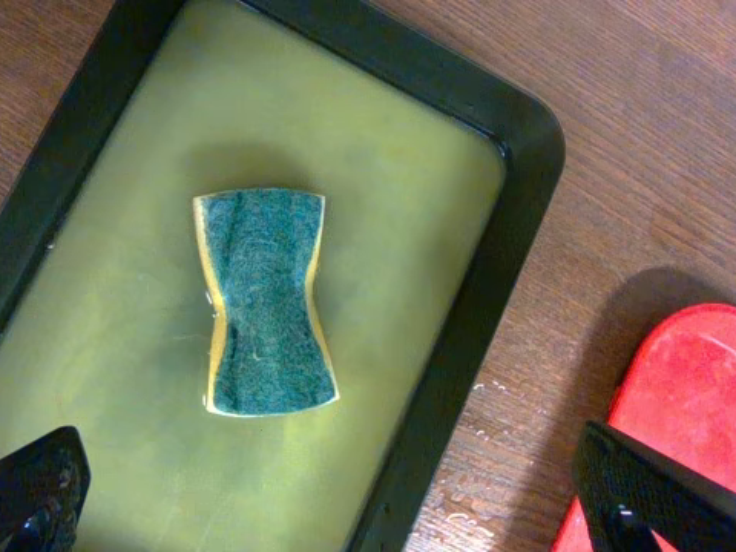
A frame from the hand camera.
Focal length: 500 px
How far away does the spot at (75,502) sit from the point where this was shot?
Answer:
Roughly 0.088 m.
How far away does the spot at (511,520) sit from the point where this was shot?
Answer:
Roughly 0.247 m.
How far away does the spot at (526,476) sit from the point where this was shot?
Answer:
Roughly 0.251 m.
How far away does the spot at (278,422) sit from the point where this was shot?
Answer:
Roughly 0.221 m.
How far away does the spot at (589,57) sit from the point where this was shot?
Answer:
Roughly 0.276 m.
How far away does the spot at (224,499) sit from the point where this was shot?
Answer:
Roughly 0.214 m.
